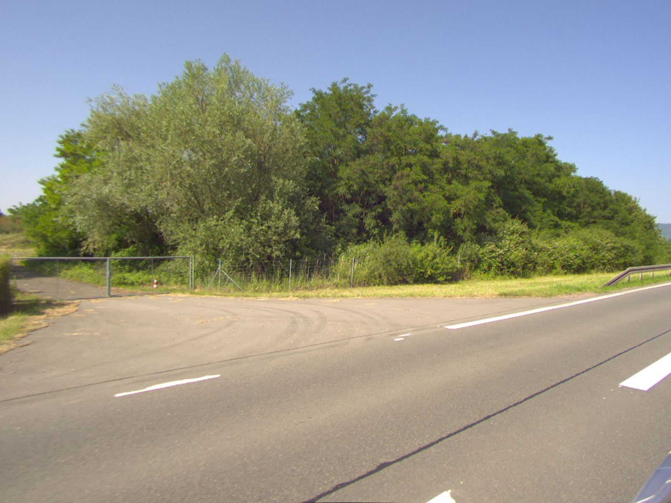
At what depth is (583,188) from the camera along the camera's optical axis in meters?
36.3

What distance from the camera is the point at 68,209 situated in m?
26.4

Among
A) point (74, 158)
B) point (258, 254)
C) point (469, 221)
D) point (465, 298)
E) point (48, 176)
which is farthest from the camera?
point (48, 176)

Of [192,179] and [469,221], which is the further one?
[469,221]

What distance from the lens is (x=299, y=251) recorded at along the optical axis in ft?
70.1

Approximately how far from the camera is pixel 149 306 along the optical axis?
14086mm

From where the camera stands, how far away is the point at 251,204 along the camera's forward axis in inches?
921

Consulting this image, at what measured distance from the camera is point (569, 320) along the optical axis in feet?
28.8

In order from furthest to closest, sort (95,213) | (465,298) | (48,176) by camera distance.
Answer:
(48,176)
(95,213)
(465,298)

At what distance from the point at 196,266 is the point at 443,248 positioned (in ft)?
45.4

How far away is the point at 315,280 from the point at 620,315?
13.6 meters

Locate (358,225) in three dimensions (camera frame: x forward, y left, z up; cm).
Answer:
(3023, -168, 179)

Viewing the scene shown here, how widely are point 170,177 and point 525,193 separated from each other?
1092 inches

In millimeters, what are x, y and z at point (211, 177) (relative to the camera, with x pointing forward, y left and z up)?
(21014, 6217, 3583)

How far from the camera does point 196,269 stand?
20.7 metres

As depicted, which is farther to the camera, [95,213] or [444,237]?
[444,237]

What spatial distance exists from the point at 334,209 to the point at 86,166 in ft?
53.5

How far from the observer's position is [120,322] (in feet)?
34.3

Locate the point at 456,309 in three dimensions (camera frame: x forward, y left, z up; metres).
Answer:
(10.59, -3.11, -1.42)

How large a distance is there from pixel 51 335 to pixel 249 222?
46.6 ft

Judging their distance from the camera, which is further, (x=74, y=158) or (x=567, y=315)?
(x=74, y=158)

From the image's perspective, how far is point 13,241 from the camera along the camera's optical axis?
58.2m

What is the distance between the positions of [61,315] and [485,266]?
22718mm
